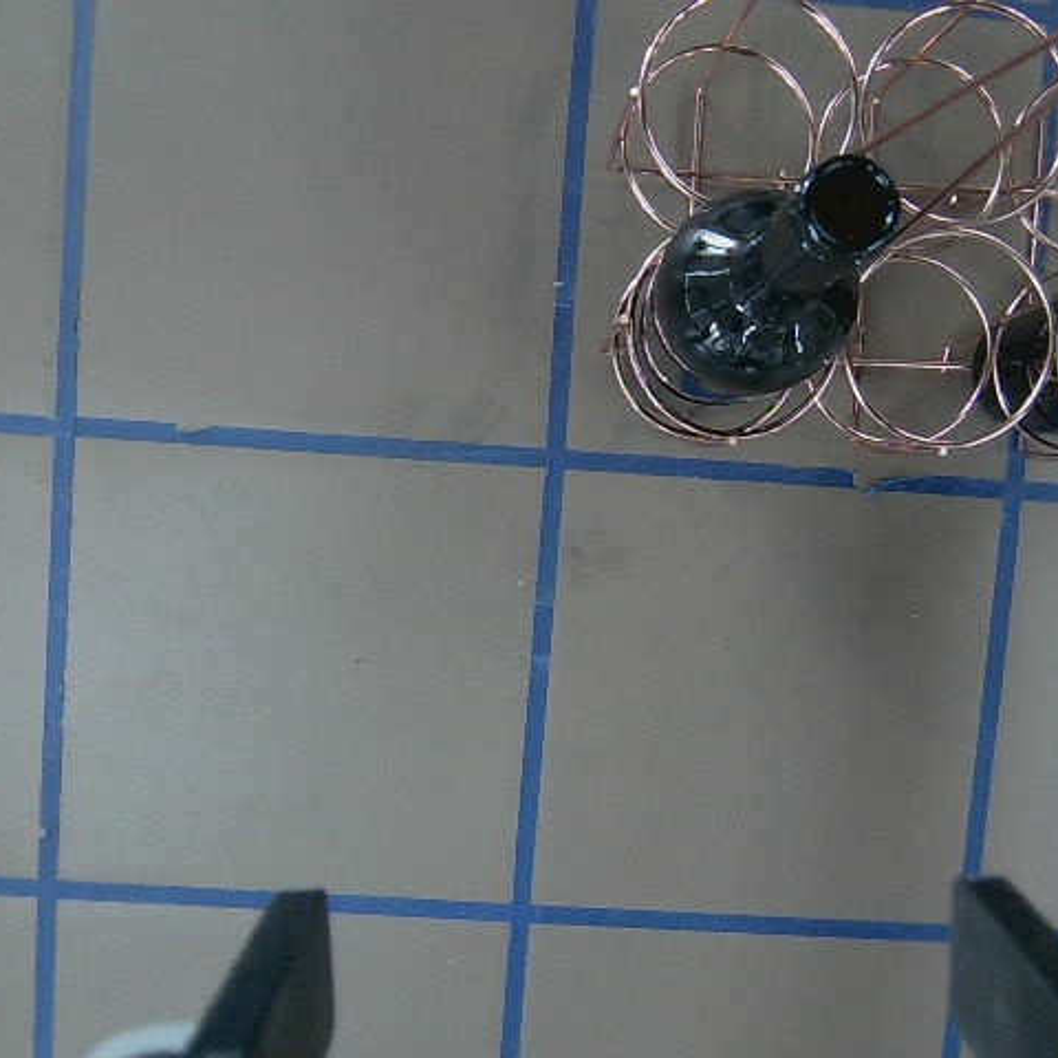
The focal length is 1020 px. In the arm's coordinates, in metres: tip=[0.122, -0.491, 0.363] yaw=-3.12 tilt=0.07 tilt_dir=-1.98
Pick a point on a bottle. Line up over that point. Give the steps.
Bottle: at (757, 276)
Spot straight below the gripper: (563, 623)
Offset right in the picture ≈ 0.059 m
Offset up in the picture ≈ 0.134 m
Picture right, in the arm's axes = (cos(yaw), sin(yaw)) = (cos(-3.12), sin(-3.12)) = (-1.000, -0.022)
Picture up, in the arm's axes = (-sin(yaw), cos(yaw)) = (0.022, -1.000)
Move = offset right × picture right + offset up × picture up = 0.059 × (-1.000, -0.022) + 0.134 × (0.022, -1.000) = (-0.056, -0.135) m
Target = tip + move = (0.122, -0.491) + (-0.056, -0.135) = (0.066, -0.626) m
Length of the move = √((-0.056)² + (-0.135)²) = 0.146 m
Lined up before the move (within 0.02 m)? 0.146 ≥ 0.02, so no
